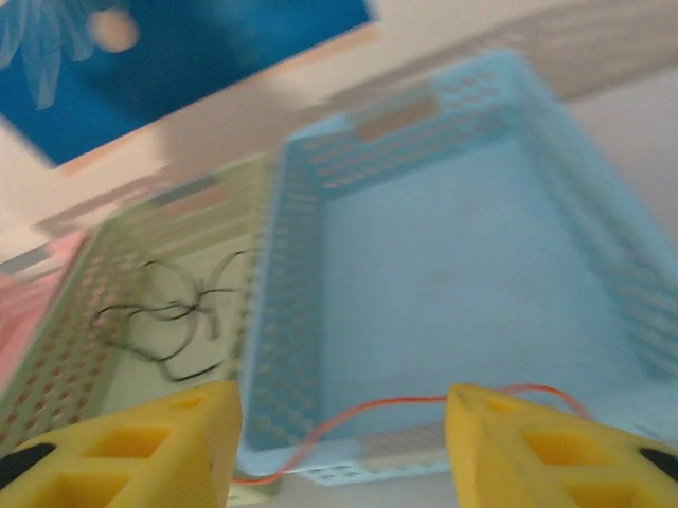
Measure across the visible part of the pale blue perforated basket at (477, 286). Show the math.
True size ≈ 21.9 cm
Opposite edges: (257, 274), (668, 239)
Apparent size = sqrt((668 - 257)^2 + (274 - 239)^2) = 412 px
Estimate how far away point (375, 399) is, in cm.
27.0
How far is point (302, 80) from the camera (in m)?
0.411
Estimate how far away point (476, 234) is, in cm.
32.4
